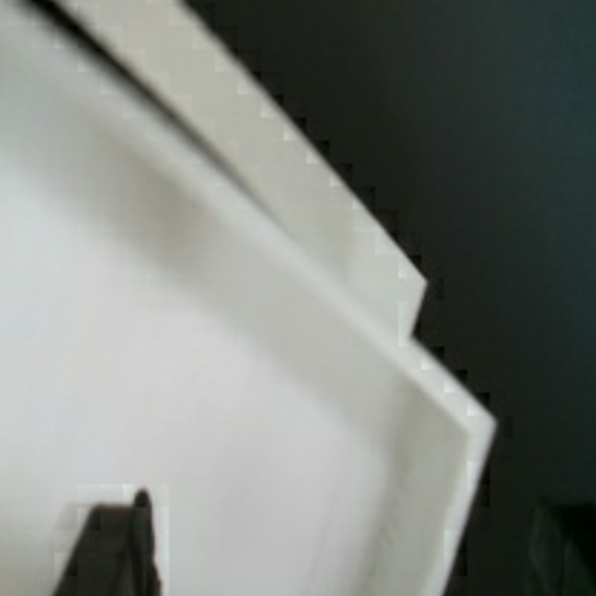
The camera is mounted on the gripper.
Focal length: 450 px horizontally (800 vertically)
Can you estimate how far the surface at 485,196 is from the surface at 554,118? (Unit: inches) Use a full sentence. Going straight from the surface at 554,118 to the surface at 485,196 covers 1.9 inches.
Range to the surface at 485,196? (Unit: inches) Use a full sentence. The camera sees the surface at 485,196 at a depth of 9.4 inches.
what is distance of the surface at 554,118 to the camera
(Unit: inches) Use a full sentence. The range from the camera to the surface at 554,118 is 9.7 inches.
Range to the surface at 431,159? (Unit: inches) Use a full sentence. The surface at 431,159 appears at a camera distance of 9.0 inches.
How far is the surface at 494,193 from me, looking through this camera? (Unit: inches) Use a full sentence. From where the picture was taken, the surface at 494,193 is about 9.5 inches away.
